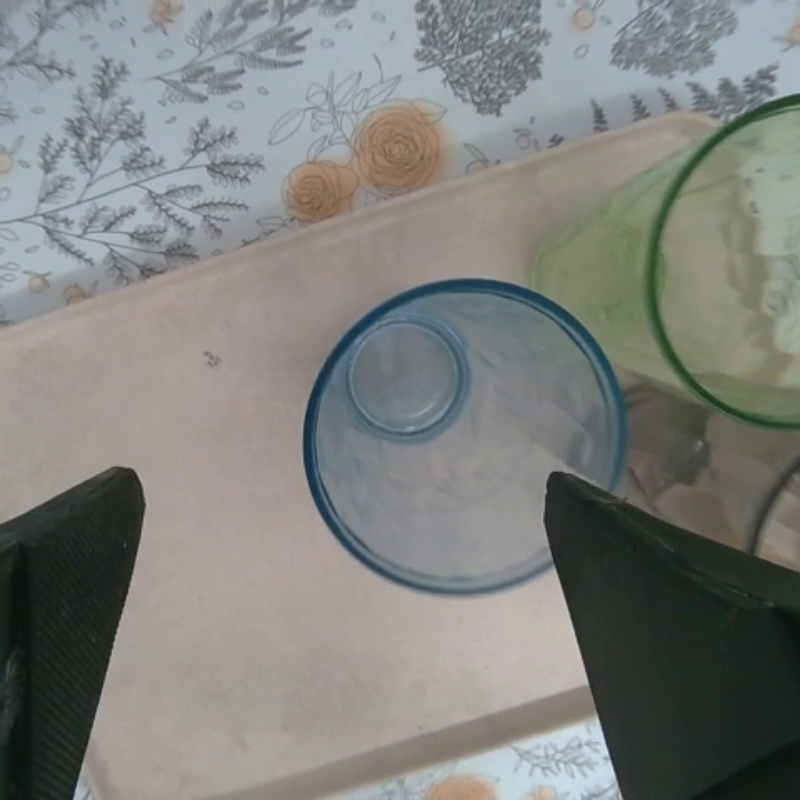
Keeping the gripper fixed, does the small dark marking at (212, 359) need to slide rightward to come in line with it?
Yep.
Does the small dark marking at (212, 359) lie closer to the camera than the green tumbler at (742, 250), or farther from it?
farther
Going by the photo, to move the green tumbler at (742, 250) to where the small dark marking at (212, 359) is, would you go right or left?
left
